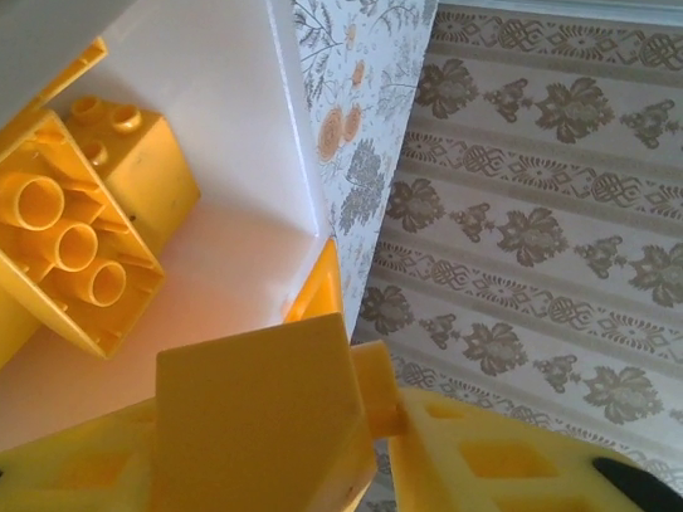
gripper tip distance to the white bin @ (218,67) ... 8cm
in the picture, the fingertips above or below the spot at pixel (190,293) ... below
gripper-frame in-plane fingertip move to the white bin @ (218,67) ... left by 2cm, then up by 6cm
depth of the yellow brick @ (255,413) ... 7cm
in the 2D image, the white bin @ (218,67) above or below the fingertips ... above
